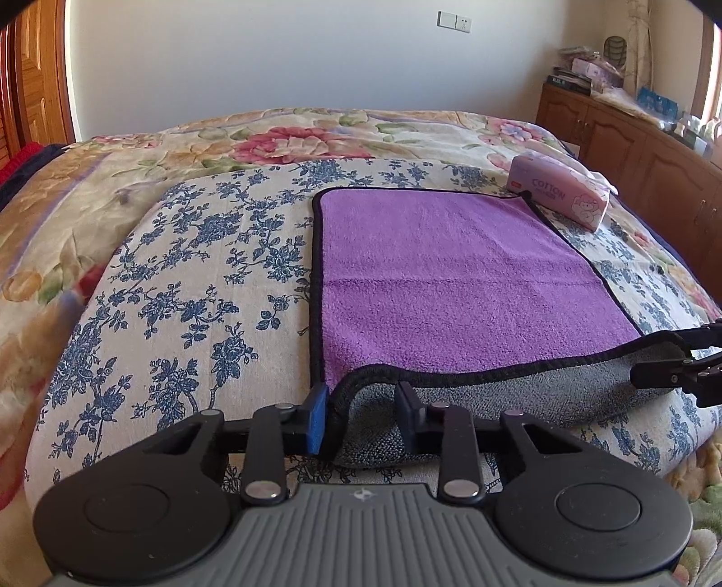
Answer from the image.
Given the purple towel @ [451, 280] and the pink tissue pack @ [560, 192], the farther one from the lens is the pink tissue pack.
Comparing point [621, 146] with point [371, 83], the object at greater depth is point [371, 83].
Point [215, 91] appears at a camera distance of 117.9 centimeters.
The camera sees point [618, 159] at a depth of 100.6 centimeters.
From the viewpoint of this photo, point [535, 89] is 135.3 centimeters away.
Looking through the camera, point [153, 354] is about 18.7 centimeters away.
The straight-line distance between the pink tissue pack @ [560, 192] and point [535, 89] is 156.8 centimeters.
